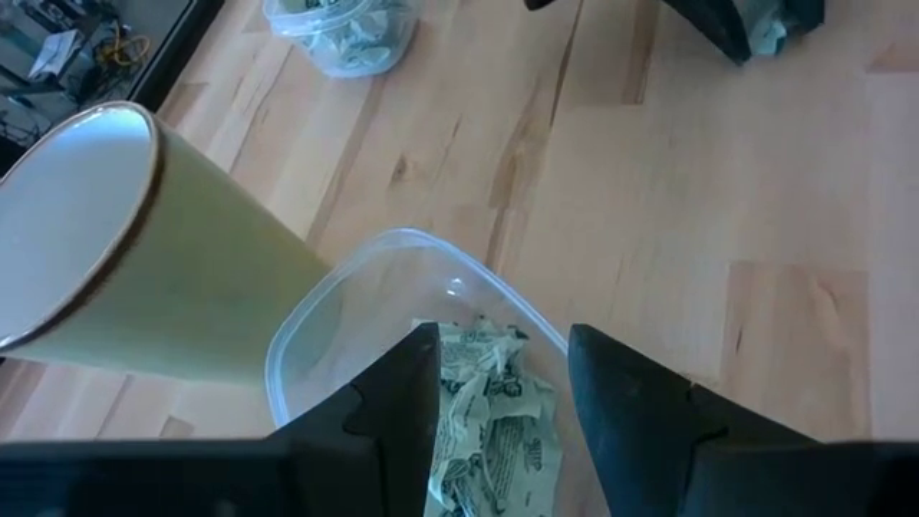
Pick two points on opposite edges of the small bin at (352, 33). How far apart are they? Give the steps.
Real size: about 7.7 cm
Edges: (289, 38), (411, 38)
Apparent size = 411 - 289 = 122 px
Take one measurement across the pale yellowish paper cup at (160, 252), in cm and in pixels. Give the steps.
Real size: about 8.5 cm
Edges: (146, 371), (174, 134)
Apparent size = sqrt((174 - 146)^2 + (371 - 134)^2) = 239 px
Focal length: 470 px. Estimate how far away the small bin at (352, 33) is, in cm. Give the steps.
Distance from the camera = focal length * real size / apparent size = 470 * 7.7 / 122 = 29.7 cm
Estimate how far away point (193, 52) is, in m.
0.423
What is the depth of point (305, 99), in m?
0.332
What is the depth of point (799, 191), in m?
0.185
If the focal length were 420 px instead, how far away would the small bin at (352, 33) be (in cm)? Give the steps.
Distance from the camera = focal length * real size / apparent size = 420 * 7.7 / 122 = 26.5 cm
